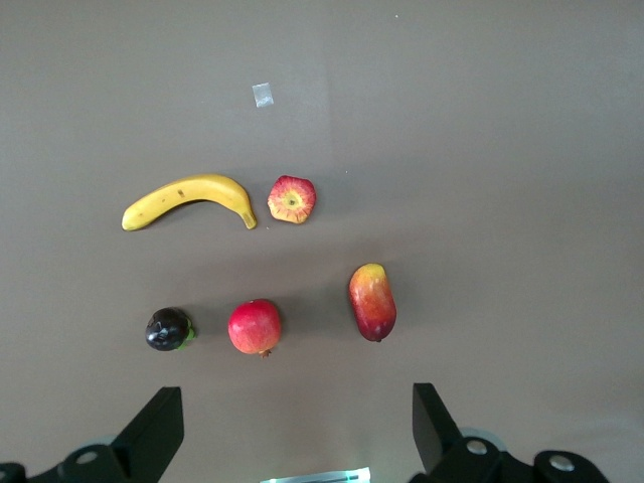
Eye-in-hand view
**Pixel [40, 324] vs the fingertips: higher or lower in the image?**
higher

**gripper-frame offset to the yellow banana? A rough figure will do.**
left 14cm; up 11cm; forward 39cm

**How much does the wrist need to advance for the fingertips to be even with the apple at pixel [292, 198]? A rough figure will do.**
37cm

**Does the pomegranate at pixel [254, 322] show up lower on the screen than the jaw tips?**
no

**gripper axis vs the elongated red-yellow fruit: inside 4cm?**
no

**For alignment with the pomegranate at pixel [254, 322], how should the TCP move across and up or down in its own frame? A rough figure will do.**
left 9cm; down 8cm

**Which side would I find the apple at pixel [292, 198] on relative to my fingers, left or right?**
left

